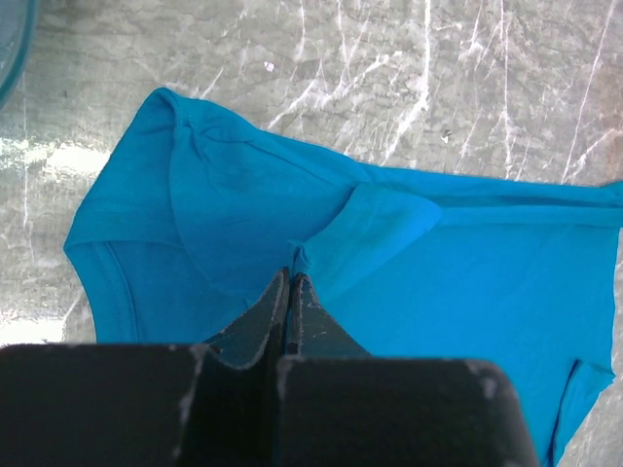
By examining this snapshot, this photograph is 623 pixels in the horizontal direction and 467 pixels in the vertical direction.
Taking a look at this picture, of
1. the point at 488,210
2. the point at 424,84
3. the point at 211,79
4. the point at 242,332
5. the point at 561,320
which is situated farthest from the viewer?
the point at 561,320

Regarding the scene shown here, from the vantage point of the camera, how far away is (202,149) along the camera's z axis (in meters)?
0.239

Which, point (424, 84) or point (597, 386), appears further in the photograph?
point (597, 386)

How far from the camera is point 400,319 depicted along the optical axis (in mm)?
348

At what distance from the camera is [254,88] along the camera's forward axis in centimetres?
26.3

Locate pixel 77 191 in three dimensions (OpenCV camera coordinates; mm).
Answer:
(-135, -26, 219)

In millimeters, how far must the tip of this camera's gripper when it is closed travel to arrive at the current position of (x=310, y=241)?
133

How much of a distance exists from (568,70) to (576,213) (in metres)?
0.164

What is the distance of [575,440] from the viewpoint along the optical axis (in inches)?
19.99

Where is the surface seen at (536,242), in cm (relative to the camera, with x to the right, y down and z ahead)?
(25.3, 0.8, 42.1)

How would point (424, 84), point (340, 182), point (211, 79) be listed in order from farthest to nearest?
1. point (424, 84)
2. point (340, 182)
3. point (211, 79)

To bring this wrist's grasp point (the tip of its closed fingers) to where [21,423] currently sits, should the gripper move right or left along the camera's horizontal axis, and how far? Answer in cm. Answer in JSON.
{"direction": "left", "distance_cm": 1.7}

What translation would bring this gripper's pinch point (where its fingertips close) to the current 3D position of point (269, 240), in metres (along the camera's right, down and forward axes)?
(-0.023, -0.014, 0.118)

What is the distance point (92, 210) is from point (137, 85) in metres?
0.080

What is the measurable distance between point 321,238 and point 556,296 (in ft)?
1.117

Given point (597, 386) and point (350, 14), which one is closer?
point (350, 14)

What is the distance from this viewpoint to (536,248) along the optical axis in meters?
0.423

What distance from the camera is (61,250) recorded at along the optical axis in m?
0.218

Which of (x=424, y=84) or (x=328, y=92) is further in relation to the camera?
(x=424, y=84)

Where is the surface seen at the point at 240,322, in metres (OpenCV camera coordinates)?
(-0.017, 0.021, 0.094)

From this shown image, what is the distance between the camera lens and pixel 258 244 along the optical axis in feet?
0.866

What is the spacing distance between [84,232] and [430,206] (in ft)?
0.852

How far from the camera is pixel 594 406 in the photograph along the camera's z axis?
1.721 ft

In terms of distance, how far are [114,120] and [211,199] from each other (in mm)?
73

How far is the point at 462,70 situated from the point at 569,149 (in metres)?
0.195

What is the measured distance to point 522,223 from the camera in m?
0.398

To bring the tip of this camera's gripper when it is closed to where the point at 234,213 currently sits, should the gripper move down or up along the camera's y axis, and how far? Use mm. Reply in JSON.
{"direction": "up", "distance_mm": 33}
